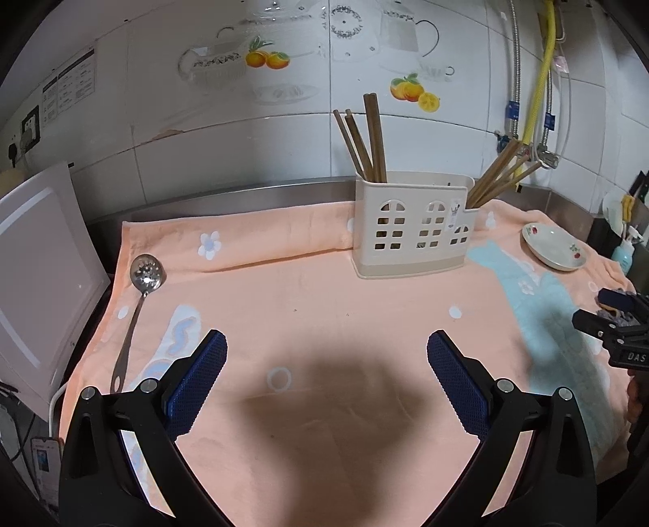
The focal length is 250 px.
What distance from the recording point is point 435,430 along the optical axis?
173mm

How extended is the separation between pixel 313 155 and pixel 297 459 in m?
0.394

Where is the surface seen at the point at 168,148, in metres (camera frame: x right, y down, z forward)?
(-0.251, -0.181, 0.308)

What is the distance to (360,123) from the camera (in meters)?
0.352

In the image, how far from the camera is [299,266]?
381mm

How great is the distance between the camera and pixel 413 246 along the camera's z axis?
335 mm

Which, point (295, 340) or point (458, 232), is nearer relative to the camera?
point (295, 340)

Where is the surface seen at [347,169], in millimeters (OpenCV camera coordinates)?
(33, -154, 394)

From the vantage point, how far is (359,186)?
307 mm

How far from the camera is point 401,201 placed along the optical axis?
0.961 feet

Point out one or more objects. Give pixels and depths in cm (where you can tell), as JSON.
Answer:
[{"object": "white appliance", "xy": [37, 275]}, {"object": "cream utensil holder", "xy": [412, 226], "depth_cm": 31.6}, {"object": "white plate", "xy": [553, 247]}, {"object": "metal slotted spoon", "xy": [138, 307], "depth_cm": 29.7}]

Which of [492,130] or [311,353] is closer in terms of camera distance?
[311,353]

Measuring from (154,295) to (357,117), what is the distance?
427 millimetres

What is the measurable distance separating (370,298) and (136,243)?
38.2cm

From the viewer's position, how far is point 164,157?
12.36 inches

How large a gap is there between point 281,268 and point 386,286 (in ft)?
0.519

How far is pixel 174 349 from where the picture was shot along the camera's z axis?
0.813 feet

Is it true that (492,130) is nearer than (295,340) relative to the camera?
No
